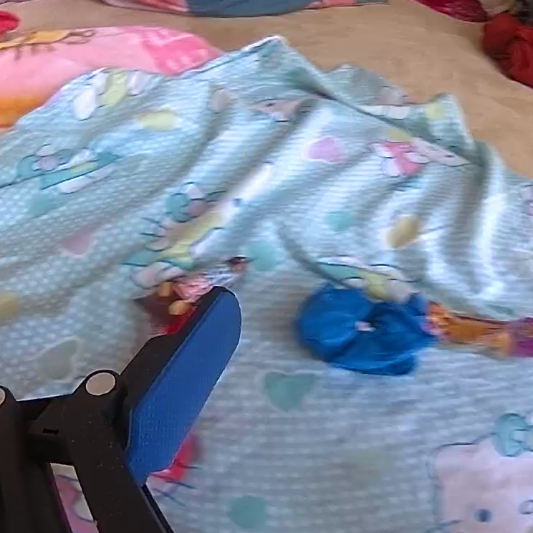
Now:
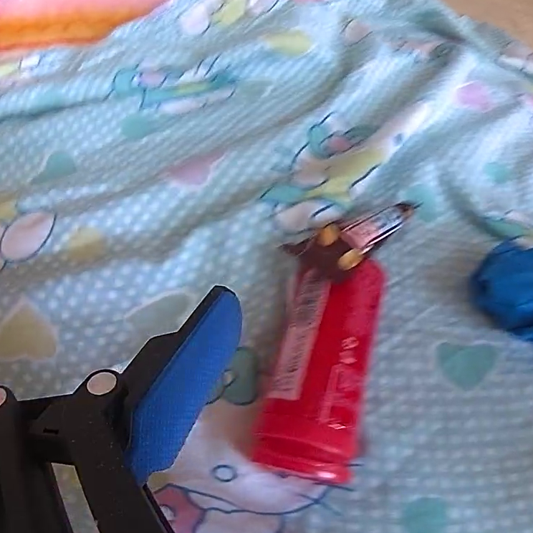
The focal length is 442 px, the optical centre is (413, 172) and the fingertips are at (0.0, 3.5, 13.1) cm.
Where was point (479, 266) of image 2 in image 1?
[302, 308]
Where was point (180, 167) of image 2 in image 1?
[71, 239]
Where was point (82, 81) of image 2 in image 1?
out of view
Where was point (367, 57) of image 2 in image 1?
[224, 126]
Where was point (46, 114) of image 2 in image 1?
out of view
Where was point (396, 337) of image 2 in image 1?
[231, 369]
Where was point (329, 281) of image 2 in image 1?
[167, 326]
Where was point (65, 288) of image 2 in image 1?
out of view
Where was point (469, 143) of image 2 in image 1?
[311, 196]
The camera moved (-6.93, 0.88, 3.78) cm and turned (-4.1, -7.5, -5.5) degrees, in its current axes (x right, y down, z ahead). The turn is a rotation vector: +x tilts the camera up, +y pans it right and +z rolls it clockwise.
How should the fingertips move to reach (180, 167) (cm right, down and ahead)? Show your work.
In image 1: (71, 239)
Lens distortion: too large to triangulate
Estimated depth: about 20.9 cm
Right of the camera: about -12.3 cm
Down from the camera: about -0.2 cm
From the fingertips = (right, down, depth) - fingertips = (-12.3, -0.2, 20.9) - (0.0, 3.5, 13.1) = (-12.3, -3.7, 7.8) cm
Between the fingers? no
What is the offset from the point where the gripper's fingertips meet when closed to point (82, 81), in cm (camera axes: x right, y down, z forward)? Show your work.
In image 1: out of view, so can't triangulate
Estimated depth: about 21.0 cm
Right of the camera: about -20.3 cm
Down from the camera: about -5.6 cm
From the fingertips = (right, down, depth) - fingertips = (-20.3, -5.6, 21.0) - (0.0, 3.5, 13.1) = (-20.3, -9.1, 7.9) cm
Between the fingers? no
